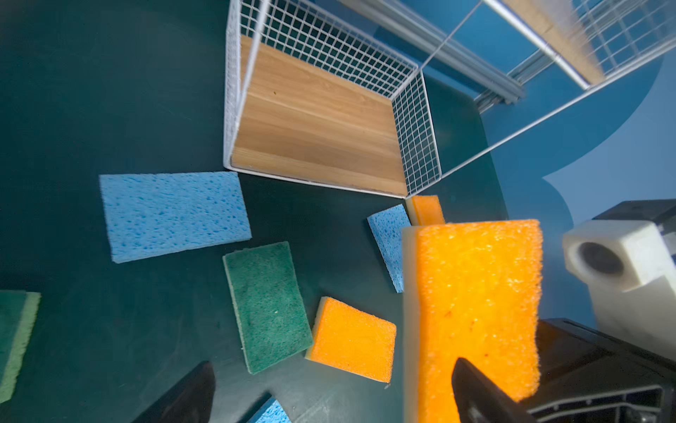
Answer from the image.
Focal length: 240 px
Seen from the wrist camera, the orange sponge seen at (353, 337) is offset from the fingertips by twenty-two millimetres right.
Distance from the claw tips to the blue sponge seen at (167, 212) is estimated at two hundred sixteen millimetres.
From the end effector fingertips to the green sponge seen at (275, 333) it is one hundred sixty-seven millimetres.
Along where the gripper points, the separation between its tips and the orange sponge seen at (353, 337) is one hundred thirty-five millimetres.
